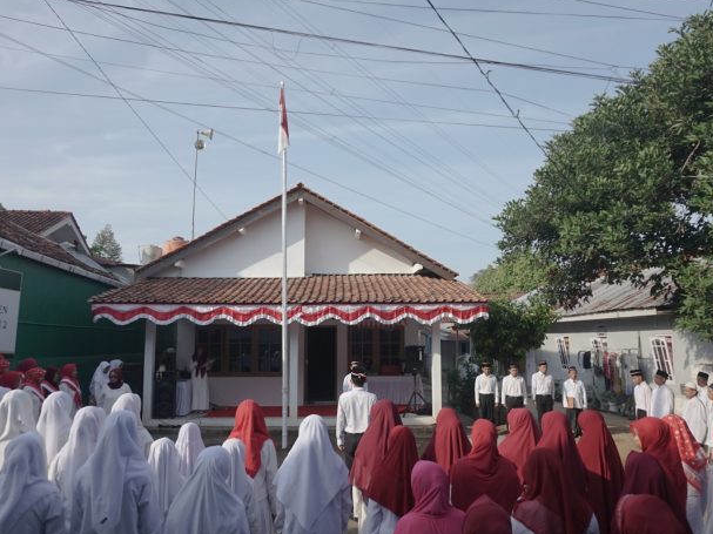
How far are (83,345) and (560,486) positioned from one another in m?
13.2

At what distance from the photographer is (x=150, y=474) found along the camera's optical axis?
12.0 ft

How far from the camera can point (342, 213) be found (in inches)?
513

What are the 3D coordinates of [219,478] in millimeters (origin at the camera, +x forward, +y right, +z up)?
(3440, -833, -1282)

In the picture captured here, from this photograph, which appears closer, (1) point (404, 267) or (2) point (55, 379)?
(2) point (55, 379)

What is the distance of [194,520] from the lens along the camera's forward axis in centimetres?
333

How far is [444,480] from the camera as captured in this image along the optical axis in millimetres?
3090

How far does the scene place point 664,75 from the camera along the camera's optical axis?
963 centimetres

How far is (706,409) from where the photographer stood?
7.90m

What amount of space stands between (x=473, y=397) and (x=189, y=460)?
9.76 m

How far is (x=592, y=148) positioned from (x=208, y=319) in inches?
314

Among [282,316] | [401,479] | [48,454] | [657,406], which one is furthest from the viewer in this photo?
[282,316]

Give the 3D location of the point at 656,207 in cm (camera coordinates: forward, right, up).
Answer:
(945, 503, 100)

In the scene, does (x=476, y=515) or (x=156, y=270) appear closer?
(x=476, y=515)

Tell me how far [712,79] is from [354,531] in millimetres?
8707

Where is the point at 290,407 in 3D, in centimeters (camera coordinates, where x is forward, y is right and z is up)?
(1136, -132, -283)

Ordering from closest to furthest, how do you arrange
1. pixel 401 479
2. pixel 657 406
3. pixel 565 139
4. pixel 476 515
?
1. pixel 476 515
2. pixel 401 479
3. pixel 657 406
4. pixel 565 139

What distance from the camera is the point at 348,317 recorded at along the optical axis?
1079 cm

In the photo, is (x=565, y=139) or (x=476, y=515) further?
(x=565, y=139)

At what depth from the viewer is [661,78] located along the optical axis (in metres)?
9.72

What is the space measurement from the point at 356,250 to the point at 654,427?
935 cm

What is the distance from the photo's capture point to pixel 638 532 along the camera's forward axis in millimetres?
2551

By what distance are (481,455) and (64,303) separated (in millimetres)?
11579
